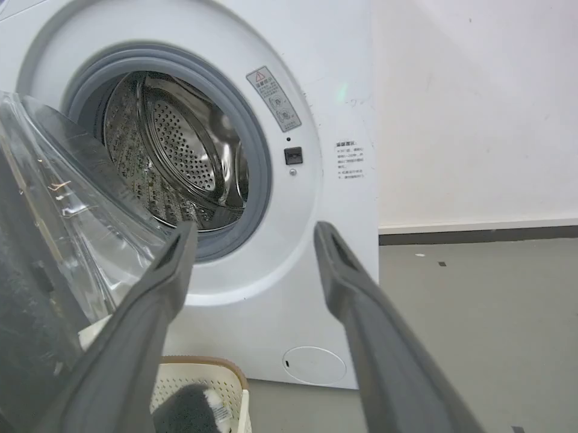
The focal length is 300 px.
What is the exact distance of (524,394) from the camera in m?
0.555

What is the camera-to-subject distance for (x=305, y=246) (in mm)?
428

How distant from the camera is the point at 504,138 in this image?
80.4 centimetres

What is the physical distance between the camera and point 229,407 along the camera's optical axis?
0.469 meters

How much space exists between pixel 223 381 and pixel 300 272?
9.93 inches

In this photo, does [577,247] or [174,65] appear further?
[577,247]

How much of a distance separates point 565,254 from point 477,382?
526 millimetres

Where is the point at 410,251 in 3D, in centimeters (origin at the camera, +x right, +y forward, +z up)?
(37.6, 97.0, -11.1)

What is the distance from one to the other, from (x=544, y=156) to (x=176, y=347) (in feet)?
3.328

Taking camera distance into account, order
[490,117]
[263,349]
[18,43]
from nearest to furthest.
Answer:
[18,43] → [263,349] → [490,117]

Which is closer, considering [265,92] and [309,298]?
[265,92]

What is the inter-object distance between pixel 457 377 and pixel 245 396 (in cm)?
42.1

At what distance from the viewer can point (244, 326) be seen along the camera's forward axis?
52.8cm

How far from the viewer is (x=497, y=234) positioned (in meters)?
0.927

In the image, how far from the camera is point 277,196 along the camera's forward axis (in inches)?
16.43

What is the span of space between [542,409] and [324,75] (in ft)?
2.161

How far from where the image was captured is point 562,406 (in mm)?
527

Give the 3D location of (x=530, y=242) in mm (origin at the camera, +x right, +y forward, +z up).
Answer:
(700, 926, -76)

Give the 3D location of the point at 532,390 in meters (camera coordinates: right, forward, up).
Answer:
(0.439, 0.561, -0.314)

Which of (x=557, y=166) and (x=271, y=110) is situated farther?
(x=557, y=166)

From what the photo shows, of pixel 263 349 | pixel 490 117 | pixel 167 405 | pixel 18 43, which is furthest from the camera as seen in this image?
pixel 490 117

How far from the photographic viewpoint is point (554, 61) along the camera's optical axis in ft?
2.333

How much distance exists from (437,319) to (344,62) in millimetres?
649
